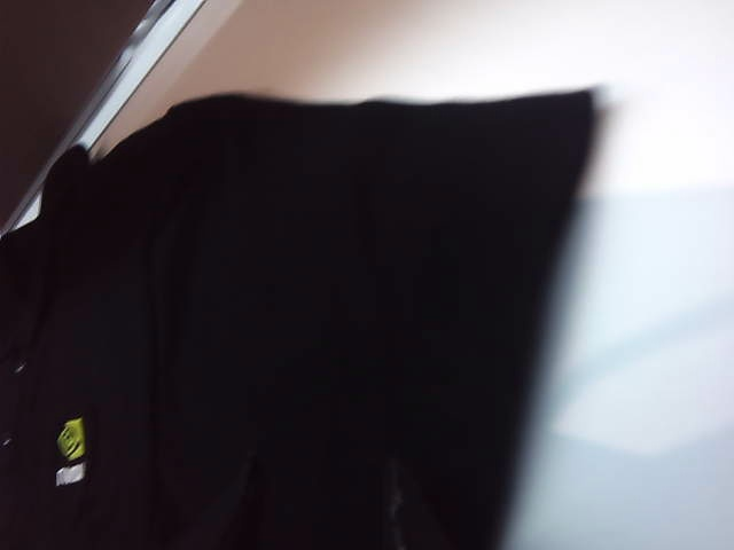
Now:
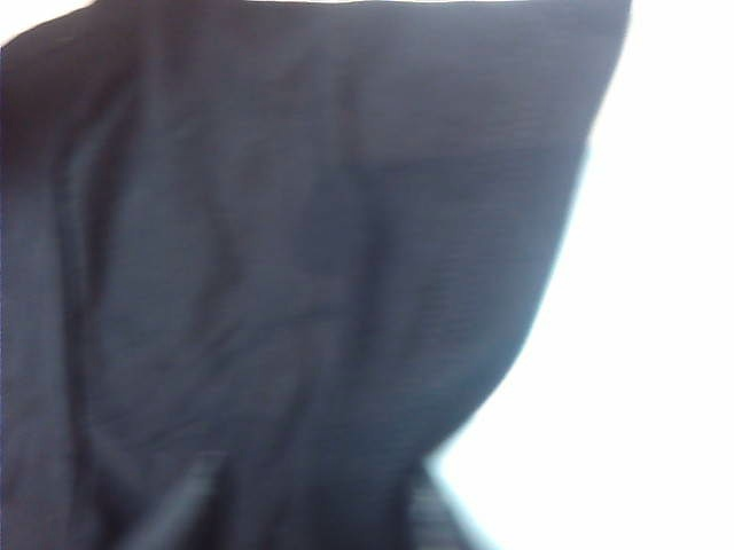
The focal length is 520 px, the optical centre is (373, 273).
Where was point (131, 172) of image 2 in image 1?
[201, 253]
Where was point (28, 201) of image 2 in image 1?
[130, 280]
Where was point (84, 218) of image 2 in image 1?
[167, 293]
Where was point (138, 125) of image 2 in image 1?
[207, 214]
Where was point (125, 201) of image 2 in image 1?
[196, 278]
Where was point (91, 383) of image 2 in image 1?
[164, 436]
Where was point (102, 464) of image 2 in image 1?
[167, 509]
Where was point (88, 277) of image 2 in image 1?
[169, 344]
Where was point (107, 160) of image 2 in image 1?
[185, 245]
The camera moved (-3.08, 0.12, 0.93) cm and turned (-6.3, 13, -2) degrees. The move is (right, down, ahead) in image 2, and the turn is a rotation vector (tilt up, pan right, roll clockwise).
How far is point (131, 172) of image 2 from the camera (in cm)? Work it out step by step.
Same point in image 1: (201, 253)
Lens distortion: small
Without the rotation = (201, 253) rotated by (6.3, -13, 2) degrees = (56, 180)
Parallax in x = 56 - 131 = -75 px
Pixels from centre = 56 - 373 = -317 px
Depth = (focal length * move right - pixels from centre * move ahead) / parallax = (520 * (-3.08) - (-317) * 0.93) / (-75) = (-1601.6 - (-294.81)) / (-75) = -1306.79 / (-75) = 17.4 cm
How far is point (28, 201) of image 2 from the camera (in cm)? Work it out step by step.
Same point in image 1: (130, 280)
Lens distortion: small
Without the rotation = (130, 280) rotated by (6.3, -13, 2) degrees = (-35, 207)
Parallax in x = -35 - 28 = -63 px
Pixels from centre = -35 - 373 = -408 px
Depth = (focal length * move right - pixels from centre * move ahead) / parallax = (520 * (-3.08) - (-408) * 0.93) / (-63) = (-1601.6 - (-379.44)) / (-63) = -1222.16 / (-63) = 19.4 cm
